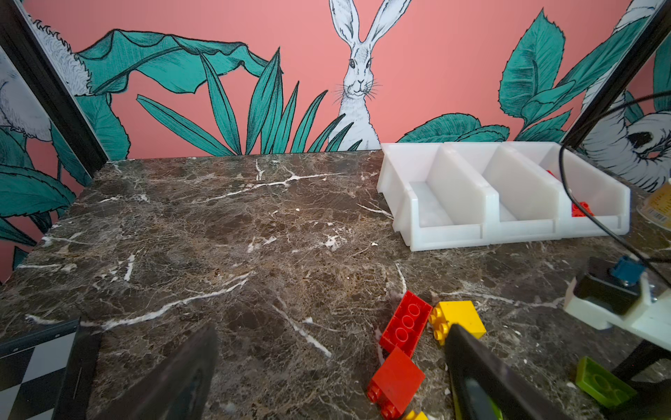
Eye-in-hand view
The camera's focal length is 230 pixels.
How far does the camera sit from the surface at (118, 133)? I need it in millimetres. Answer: 461
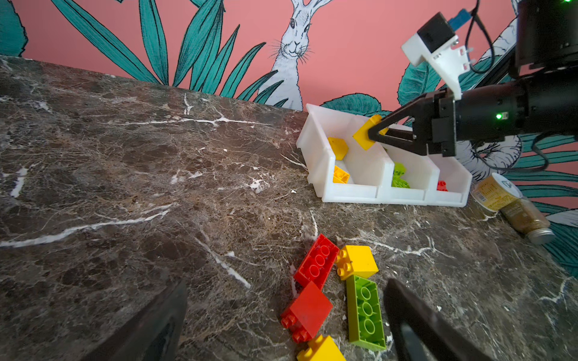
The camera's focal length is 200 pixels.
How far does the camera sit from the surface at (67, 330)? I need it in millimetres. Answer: 162
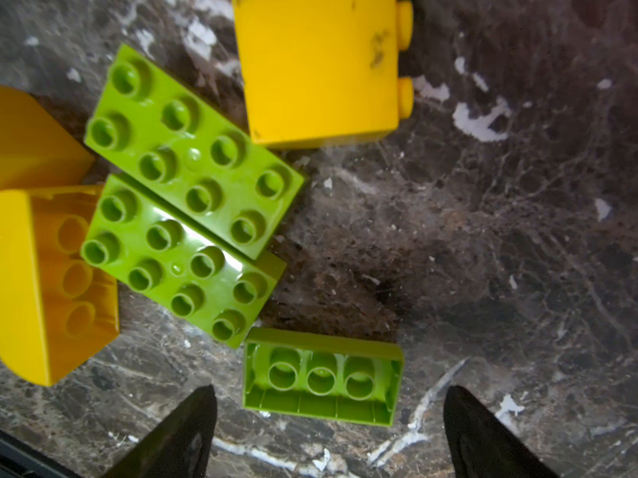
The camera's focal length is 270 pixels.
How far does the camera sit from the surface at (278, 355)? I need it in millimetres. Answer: 111
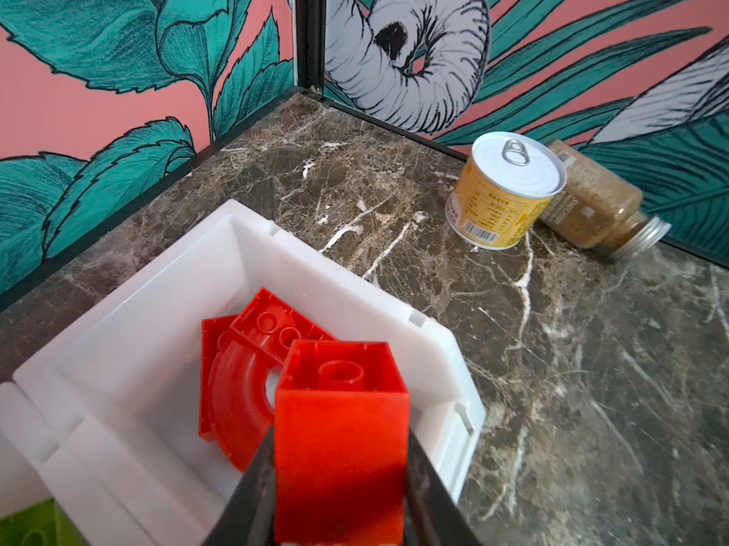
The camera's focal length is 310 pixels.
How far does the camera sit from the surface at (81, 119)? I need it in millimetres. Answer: 228
